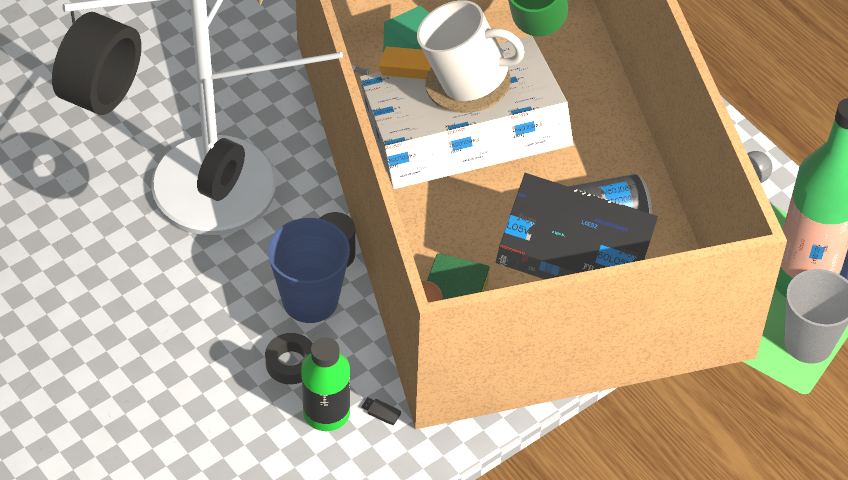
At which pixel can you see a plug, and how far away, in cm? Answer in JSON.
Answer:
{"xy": [381, 410], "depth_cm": 233.5}

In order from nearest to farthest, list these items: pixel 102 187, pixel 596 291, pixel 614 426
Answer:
1. pixel 596 291
2. pixel 102 187
3. pixel 614 426

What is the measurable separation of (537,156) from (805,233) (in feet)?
1.219

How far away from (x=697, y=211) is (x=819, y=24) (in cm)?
158.8

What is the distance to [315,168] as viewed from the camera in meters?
2.553

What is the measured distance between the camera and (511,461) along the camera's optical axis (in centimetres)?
335.6

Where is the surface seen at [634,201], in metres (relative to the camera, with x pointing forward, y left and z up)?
(2.452, -0.245, 0.045)

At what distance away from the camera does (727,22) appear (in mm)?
3953

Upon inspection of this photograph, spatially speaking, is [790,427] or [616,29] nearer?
[616,29]

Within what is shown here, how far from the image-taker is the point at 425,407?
2298 millimetres

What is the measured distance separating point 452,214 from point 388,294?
210 mm

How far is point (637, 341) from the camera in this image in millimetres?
2304

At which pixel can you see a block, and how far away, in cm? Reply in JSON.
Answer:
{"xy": [404, 63], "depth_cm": 249.3}

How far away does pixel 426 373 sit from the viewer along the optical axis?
2245mm

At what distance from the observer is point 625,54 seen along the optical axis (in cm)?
263.8

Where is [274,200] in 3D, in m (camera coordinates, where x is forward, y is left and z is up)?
(2.521, 0.179, 0.047)

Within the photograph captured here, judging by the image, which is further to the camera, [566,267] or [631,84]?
[631,84]

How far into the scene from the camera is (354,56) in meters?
2.661

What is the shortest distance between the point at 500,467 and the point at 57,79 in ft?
4.422
